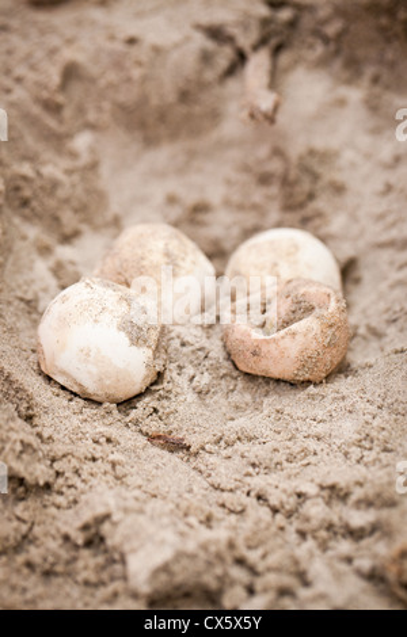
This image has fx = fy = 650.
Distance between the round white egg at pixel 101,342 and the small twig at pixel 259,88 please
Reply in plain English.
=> They're about 16.0 cm apart.
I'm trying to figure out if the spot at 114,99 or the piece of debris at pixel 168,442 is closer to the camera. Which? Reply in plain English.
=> Should be the piece of debris at pixel 168,442.
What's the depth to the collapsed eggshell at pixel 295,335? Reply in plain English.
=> That's 22.4 cm.
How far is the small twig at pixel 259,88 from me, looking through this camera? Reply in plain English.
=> Maybe 30.9 cm.
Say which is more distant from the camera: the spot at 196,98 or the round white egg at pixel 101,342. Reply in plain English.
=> The spot at 196,98.
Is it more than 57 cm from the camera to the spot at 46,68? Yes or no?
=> No.
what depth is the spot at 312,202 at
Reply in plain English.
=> Depth: 31.4 cm.
